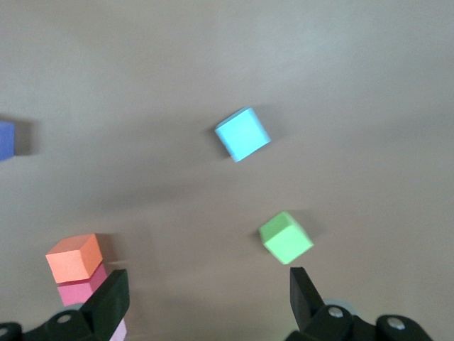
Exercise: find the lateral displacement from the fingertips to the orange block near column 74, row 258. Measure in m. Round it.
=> 0.25 metres to the left, approximately.
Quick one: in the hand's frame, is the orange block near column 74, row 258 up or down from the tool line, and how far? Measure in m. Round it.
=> Move the gripper 0.13 metres down.
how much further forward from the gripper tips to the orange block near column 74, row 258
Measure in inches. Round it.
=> Around 12 inches forward.
